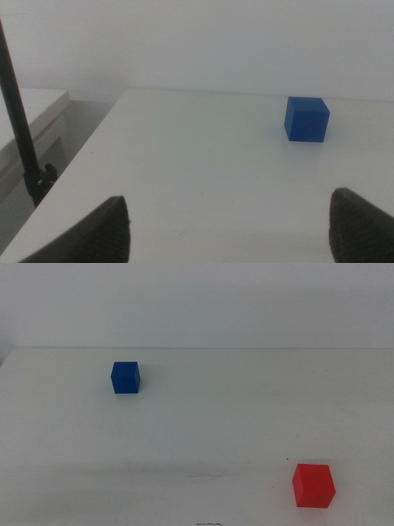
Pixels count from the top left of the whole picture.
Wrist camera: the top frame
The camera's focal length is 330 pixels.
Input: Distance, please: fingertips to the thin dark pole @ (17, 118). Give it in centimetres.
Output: 42.4
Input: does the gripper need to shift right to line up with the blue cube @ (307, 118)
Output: yep
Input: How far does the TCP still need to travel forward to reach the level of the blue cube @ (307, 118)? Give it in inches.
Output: 13.3
